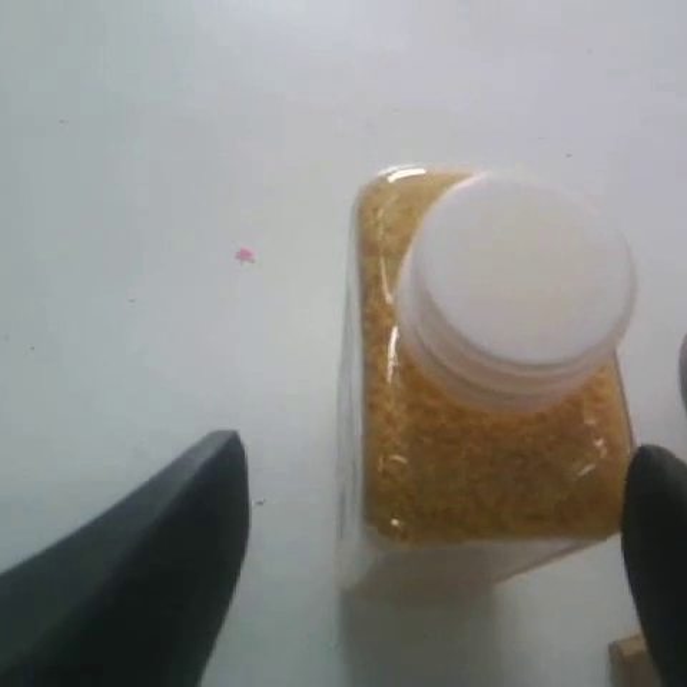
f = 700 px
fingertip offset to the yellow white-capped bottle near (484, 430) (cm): 0.8 to the right, then 0.8 up, then 0.9 forward
